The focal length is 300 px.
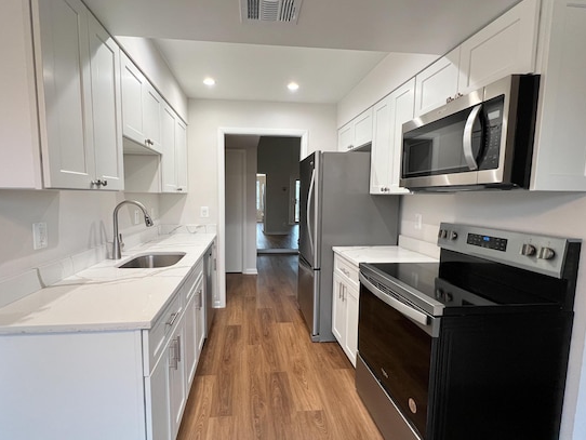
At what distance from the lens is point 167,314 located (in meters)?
1.35

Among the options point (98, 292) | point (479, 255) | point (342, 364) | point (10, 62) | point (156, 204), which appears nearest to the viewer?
point (10, 62)

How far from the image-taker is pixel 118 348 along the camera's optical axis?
106 centimetres

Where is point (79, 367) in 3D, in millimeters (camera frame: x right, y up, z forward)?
(-794, -545, 1041)

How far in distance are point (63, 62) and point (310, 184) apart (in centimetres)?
205

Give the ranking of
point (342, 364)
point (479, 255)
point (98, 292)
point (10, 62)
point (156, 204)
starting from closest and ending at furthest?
point (10, 62) < point (98, 292) < point (479, 255) < point (342, 364) < point (156, 204)

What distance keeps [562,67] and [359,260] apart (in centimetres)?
145

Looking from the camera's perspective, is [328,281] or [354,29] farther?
[328,281]

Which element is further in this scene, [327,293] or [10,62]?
[327,293]

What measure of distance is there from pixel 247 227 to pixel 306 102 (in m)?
2.42

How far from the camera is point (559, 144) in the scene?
4.29 feet

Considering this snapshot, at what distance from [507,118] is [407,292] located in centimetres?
84

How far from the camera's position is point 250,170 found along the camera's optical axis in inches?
209

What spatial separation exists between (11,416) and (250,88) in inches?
123

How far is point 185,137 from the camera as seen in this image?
3402 mm

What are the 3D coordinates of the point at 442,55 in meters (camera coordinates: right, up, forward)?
(0.88, 0.97, 1.85)

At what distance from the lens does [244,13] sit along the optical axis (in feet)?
4.52

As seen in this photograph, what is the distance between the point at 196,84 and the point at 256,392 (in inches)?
116

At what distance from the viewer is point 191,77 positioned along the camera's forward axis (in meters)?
2.92

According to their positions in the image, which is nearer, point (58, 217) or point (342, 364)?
point (58, 217)

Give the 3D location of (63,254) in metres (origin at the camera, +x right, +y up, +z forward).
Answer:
(-1.28, -0.19, 1.56)

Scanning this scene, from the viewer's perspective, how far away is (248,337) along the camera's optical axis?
9.46 feet

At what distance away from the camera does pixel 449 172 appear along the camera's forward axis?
1588mm
